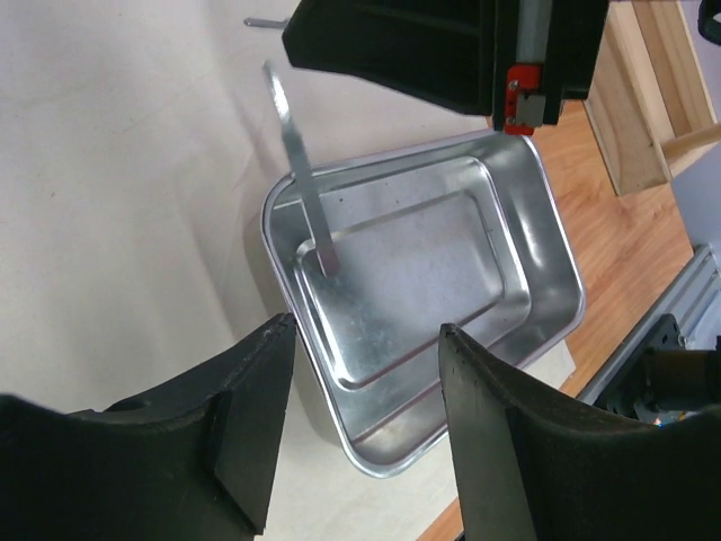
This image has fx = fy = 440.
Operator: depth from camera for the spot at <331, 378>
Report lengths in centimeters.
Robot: About 25.5 cm
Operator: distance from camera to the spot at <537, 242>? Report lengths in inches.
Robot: About 14.0 in
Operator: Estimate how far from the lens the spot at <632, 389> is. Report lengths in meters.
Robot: About 0.437 m
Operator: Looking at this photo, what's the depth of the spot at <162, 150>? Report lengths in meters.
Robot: About 0.220 m
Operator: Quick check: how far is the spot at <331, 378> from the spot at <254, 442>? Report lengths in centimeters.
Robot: About 15.9 cm
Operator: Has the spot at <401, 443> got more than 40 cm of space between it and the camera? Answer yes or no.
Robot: No
